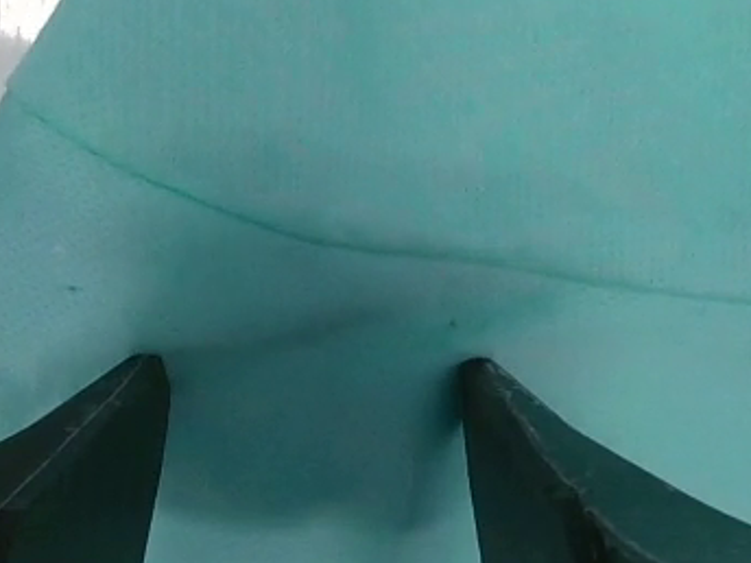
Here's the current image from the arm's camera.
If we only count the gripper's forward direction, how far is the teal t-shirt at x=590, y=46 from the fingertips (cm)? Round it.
4
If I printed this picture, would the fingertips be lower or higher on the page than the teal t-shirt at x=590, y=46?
lower
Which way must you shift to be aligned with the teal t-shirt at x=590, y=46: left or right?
right
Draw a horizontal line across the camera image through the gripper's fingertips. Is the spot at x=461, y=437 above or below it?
below
